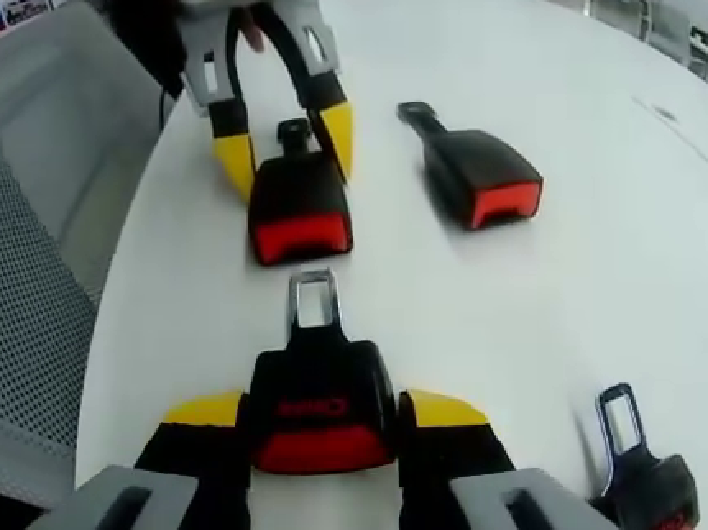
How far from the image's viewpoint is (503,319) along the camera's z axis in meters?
0.155

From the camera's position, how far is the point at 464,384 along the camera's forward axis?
137 mm

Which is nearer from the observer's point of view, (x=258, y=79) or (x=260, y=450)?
(x=260, y=450)

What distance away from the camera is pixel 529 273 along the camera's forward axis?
17.0 cm

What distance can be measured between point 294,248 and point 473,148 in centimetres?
12.3

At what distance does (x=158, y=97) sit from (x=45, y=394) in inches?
14.50

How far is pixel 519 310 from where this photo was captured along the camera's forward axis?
15.7cm

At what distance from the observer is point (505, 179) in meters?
0.172

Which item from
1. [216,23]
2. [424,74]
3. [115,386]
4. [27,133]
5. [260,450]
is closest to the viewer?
[260,450]

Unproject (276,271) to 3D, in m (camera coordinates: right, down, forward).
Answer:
(-0.041, 0.004, 0.183)

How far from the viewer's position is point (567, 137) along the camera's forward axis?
0.256 m

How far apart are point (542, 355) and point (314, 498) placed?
11.5cm

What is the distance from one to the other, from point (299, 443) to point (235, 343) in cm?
6.9

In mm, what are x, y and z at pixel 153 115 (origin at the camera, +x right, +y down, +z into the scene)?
(-240, -182, 344)

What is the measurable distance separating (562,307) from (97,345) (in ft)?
0.827

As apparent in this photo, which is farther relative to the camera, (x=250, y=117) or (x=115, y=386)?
(x=250, y=117)

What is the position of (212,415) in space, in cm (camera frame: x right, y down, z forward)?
(-3.9, 4.4, 8.8)

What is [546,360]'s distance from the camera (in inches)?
5.47

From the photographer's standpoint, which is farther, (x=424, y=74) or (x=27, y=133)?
(x=424, y=74)

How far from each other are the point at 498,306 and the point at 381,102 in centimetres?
23.1

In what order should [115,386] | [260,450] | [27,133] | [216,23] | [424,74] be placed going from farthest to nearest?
[424,74] → [27,133] → [216,23] → [115,386] → [260,450]

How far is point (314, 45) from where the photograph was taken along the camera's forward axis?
7.29 inches

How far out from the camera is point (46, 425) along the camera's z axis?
12.0 cm
